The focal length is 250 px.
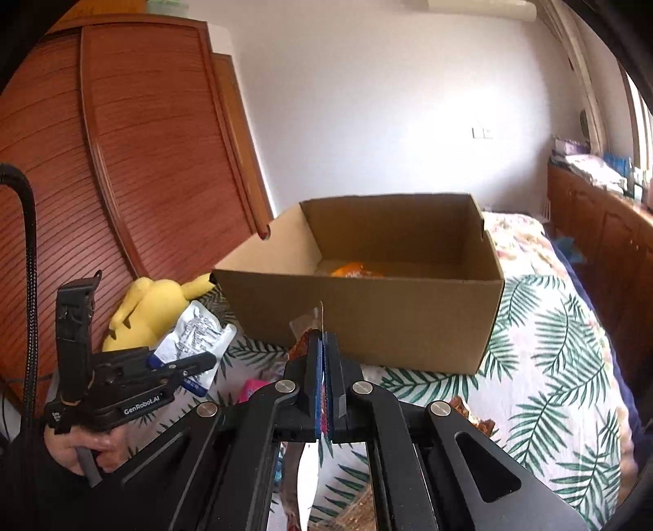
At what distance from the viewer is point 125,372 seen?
0.171 metres

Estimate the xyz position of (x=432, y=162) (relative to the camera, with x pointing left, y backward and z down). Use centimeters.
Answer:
(-86.1, -166.3, -82.9)

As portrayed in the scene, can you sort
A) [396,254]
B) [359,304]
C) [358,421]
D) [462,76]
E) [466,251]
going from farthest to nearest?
[462,76] > [396,254] > [466,251] > [359,304] > [358,421]

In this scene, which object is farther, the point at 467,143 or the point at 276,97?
the point at 276,97

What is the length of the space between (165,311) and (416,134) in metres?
1.896

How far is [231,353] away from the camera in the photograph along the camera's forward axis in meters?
0.325

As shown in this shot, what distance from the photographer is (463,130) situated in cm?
142.5

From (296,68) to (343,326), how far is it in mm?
2171

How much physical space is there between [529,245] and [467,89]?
130.5cm

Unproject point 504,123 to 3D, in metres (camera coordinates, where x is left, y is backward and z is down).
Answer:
(-1.370, -1.245, -1.088)

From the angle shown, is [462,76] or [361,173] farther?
[361,173]

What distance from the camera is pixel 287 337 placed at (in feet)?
0.983

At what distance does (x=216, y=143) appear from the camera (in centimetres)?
105.2

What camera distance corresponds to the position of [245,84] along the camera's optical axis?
1761 mm

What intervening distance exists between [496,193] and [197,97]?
210.8 centimetres

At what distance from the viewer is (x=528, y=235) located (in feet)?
2.721

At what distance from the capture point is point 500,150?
1.378 meters
